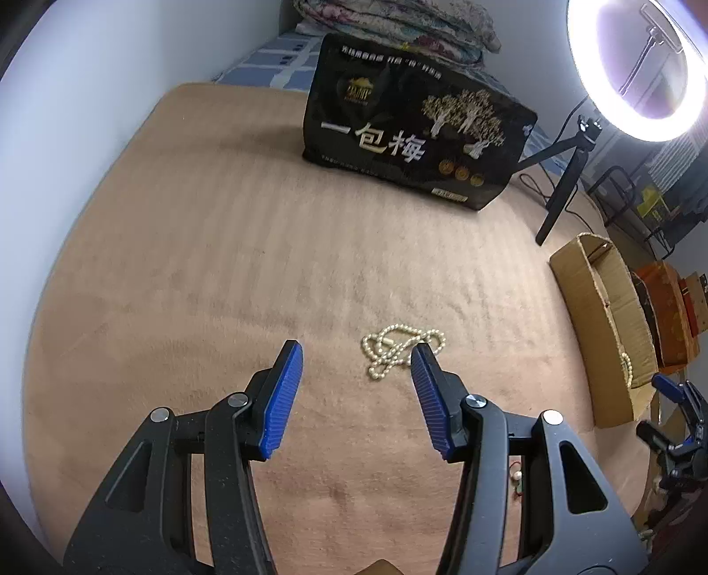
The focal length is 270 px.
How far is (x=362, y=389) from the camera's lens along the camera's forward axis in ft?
0.62

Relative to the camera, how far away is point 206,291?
19.1cm

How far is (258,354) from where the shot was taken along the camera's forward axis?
181 millimetres

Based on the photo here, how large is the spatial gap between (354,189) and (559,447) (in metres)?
0.28

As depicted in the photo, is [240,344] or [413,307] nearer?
[240,344]

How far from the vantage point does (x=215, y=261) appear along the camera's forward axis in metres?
0.20

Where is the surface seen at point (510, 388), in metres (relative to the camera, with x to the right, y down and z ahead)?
(0.147, 0.103, 0.213)

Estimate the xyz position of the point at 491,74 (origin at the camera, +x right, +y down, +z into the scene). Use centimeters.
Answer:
(76.7, -115.4, 106.6)

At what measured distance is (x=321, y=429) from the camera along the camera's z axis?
0.17 meters

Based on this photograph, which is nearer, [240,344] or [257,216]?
[240,344]

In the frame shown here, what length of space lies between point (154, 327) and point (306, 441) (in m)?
0.14

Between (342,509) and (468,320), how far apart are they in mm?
194

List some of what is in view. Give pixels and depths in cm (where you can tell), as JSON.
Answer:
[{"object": "pearl necklace", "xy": [401, 350]}, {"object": "brown blanket", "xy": [221, 266], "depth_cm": 20.5}]

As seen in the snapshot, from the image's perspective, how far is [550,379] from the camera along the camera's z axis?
0.23m

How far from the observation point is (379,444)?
0.560 ft

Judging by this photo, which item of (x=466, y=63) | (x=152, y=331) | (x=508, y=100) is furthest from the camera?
(x=466, y=63)

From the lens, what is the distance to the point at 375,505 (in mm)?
146

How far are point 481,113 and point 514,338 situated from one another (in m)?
0.23
